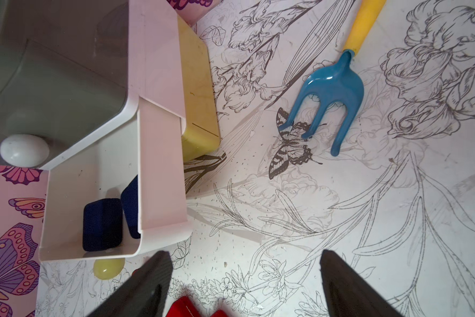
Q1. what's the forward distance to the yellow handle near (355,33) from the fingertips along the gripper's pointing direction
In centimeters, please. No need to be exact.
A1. 18 cm

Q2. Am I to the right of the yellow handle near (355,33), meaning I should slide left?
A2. nope

